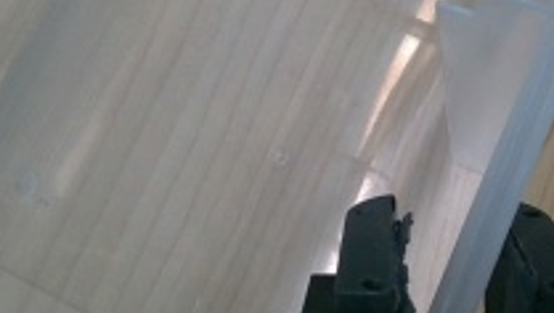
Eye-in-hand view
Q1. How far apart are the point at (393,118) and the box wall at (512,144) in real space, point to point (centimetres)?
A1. 10.4 centimetres.

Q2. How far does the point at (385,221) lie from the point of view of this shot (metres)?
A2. 0.095 metres.

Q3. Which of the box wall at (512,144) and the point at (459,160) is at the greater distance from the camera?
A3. The point at (459,160).

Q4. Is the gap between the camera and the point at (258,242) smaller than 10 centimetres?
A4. No.

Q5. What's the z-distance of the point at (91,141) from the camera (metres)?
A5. 0.217 metres.

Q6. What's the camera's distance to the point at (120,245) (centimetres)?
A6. 20.3 centimetres.

